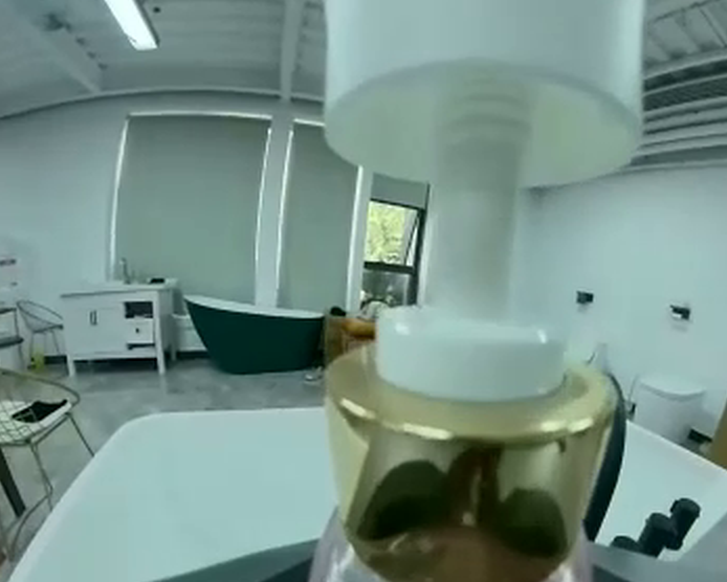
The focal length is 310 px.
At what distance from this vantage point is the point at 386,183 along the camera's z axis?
3696 millimetres

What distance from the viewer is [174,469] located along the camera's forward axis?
1.763ft

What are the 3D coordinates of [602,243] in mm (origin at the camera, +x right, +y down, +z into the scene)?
(2480, -652, 2857)

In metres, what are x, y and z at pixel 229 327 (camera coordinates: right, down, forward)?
(-1.126, 0.268, 2.651)

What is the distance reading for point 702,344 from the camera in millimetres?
1634

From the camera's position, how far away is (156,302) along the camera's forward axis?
8.916ft

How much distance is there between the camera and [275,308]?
3.292 meters

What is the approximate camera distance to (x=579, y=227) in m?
3.208

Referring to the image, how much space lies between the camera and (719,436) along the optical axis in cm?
93.6

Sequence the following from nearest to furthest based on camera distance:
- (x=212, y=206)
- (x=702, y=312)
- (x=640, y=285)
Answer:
(x=702, y=312)
(x=640, y=285)
(x=212, y=206)

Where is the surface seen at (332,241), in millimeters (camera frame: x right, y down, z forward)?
(-348, -544, 3637)

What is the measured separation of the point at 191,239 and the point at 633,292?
4392 mm

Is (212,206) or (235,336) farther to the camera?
(212,206)

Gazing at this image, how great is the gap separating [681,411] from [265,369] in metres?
3.423

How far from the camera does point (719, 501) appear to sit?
0.295 m

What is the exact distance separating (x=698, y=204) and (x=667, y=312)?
3.377ft

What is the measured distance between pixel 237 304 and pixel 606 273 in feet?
12.371

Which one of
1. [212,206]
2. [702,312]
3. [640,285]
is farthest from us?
[212,206]

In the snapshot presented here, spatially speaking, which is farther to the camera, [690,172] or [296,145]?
[296,145]

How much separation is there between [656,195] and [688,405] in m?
2.025

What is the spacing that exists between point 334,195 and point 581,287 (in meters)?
2.919

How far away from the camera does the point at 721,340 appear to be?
148.5 centimetres

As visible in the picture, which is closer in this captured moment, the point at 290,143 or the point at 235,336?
the point at 235,336
